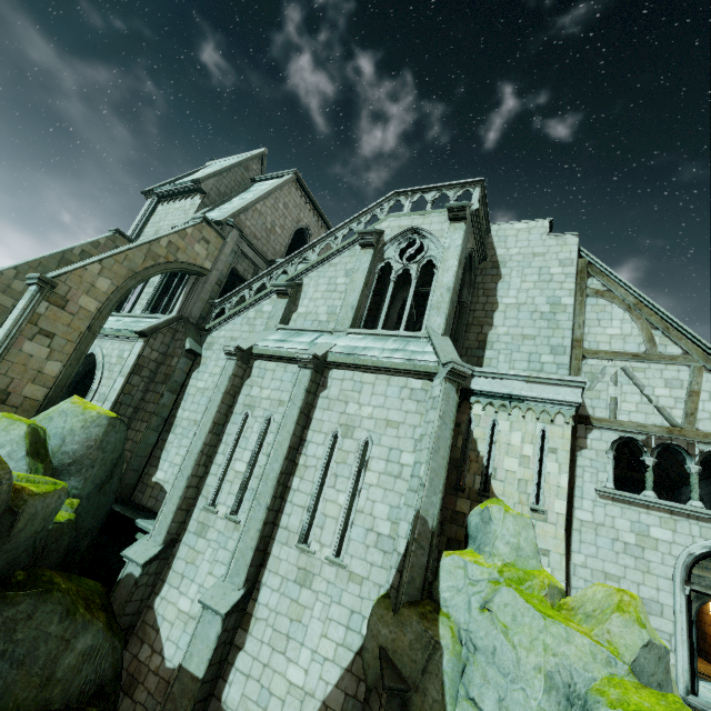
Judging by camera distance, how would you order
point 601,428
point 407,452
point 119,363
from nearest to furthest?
point 407,452 → point 601,428 → point 119,363

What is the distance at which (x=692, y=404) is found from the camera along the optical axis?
10.4 metres

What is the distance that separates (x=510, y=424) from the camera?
1126 cm

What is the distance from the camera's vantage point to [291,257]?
15.4 m

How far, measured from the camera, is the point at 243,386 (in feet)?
39.8

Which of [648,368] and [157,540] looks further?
[648,368]

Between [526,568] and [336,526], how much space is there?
14.0 feet

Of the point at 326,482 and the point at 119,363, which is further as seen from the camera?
the point at 119,363

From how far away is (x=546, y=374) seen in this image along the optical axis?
36.4ft

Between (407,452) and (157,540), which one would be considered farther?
(157,540)

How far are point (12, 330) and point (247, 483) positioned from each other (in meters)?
8.48

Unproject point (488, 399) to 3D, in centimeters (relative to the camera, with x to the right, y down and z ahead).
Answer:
(441, 146, 1180)

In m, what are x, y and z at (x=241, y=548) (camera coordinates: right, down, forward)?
(-2.89, 4.88, 9.01)

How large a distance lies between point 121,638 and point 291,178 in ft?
70.4

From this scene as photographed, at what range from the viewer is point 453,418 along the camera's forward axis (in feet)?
28.7

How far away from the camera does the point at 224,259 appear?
56.1 ft

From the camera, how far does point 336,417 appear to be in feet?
33.3

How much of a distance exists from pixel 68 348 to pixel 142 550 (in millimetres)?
7104

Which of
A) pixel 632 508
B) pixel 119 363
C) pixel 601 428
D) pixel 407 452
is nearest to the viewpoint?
pixel 407 452

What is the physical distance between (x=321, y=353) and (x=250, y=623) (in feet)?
23.1

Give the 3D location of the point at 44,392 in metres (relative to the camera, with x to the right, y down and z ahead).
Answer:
(-10.05, 1.20, 11.51)

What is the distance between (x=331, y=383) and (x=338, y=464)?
2414 millimetres

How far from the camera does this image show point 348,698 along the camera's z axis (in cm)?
713
